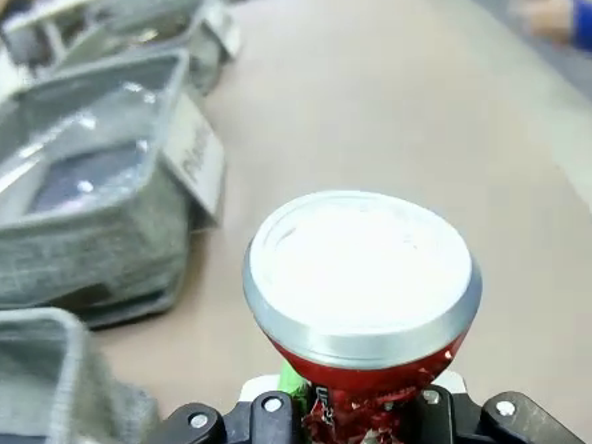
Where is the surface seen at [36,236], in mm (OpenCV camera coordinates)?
(-165, 8, 280)

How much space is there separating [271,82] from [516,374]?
46.2 cm

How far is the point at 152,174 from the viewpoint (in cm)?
30.6

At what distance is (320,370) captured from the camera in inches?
3.41

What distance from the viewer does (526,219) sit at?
0.335 meters

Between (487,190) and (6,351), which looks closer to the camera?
(6,351)

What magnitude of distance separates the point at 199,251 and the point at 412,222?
29.8cm

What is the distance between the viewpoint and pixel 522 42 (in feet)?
8.874

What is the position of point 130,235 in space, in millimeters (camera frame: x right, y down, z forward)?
(-104, 8, 294)

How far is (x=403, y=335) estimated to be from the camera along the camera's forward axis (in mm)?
80

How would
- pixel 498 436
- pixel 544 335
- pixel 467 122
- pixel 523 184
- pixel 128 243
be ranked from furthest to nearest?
1. pixel 467 122
2. pixel 523 184
3. pixel 128 243
4. pixel 544 335
5. pixel 498 436

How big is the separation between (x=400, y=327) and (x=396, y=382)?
0.045 ft

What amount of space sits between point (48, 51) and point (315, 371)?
268.4cm

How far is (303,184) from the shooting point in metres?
0.418

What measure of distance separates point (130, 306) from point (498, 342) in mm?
246

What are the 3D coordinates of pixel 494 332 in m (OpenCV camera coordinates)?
(0.119, 0.067, 0.272)

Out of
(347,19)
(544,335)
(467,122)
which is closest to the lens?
(544,335)

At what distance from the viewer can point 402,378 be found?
86 millimetres

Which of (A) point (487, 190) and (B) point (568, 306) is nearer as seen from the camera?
(B) point (568, 306)

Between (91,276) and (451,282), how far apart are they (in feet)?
0.891

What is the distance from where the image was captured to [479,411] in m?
0.098

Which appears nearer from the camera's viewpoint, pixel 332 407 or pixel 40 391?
pixel 332 407

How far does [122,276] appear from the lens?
12.21 inches
